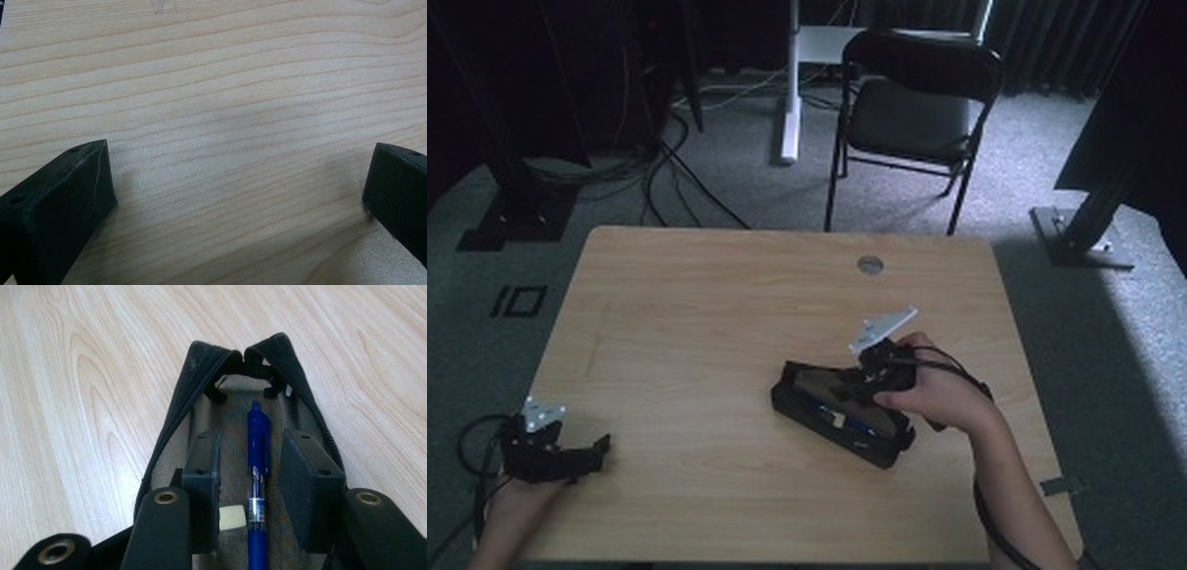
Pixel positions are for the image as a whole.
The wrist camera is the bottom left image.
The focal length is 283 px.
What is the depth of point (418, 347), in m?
0.23
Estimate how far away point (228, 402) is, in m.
0.23
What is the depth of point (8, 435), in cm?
23.4
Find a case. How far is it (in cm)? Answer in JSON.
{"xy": [174, 415], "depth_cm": 14.2}
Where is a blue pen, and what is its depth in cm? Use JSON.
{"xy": [258, 474], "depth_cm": 19.7}
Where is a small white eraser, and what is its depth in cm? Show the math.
Location: (230, 517)
Edges: (232, 505), (232, 528)
Size in pixels = 528 − 505 = 23 px
Actual size ≈ 1.5 cm
Distance from the camera = focal length × actual size ÷ size in pixels = 283 × 1.5 ÷ 23 = 18.5 cm
